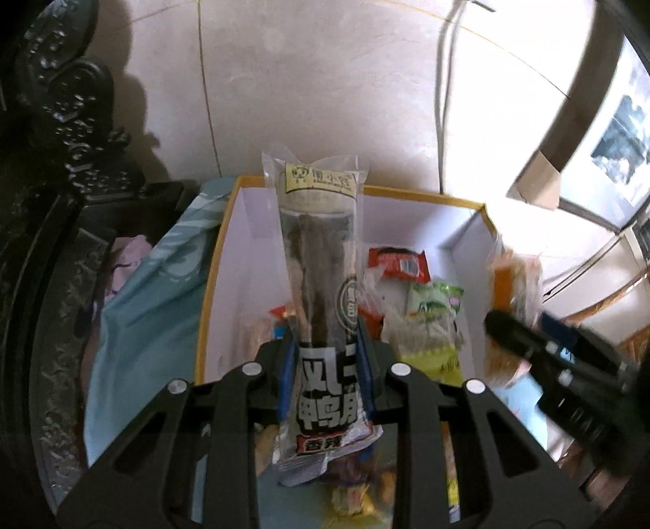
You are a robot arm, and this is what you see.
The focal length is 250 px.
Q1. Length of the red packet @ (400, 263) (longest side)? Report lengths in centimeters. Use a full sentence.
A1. Physically, the red packet @ (400, 263) is about 8.6 centimeters in length.

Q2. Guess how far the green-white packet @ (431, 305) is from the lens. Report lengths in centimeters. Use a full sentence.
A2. In camera coordinates, the green-white packet @ (431, 305) has a depth of 30.5 centimeters.

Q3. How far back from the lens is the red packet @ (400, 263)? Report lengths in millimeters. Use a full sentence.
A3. Along the camera's viewing axis, the red packet @ (400, 263) is 322 millimeters out.

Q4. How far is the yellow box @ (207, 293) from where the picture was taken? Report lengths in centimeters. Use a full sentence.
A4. From where the picture was taken, the yellow box @ (207, 293) is about 18.4 centimeters away.

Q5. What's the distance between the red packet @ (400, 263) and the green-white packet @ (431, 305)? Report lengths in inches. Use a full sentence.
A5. The segment joining the red packet @ (400, 263) and the green-white packet @ (431, 305) has a length of 2.8 inches.

